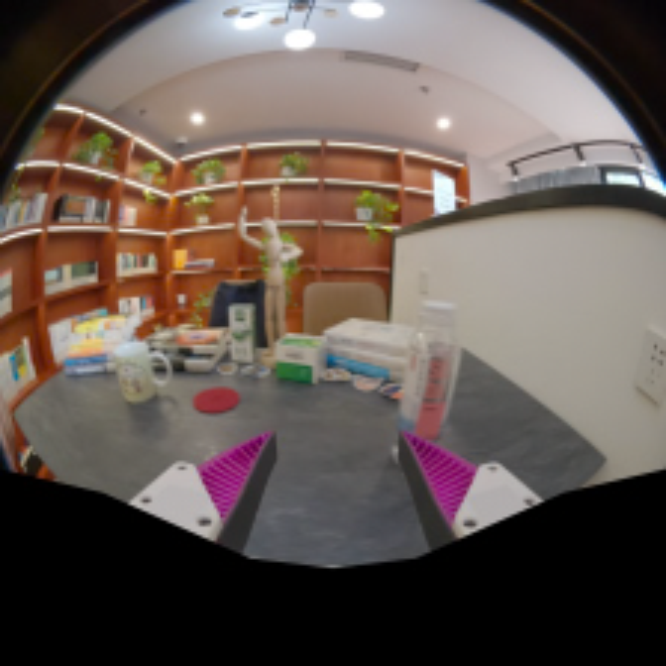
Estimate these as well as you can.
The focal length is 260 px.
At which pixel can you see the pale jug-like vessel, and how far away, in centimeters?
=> (135, 370), 33 centimetres
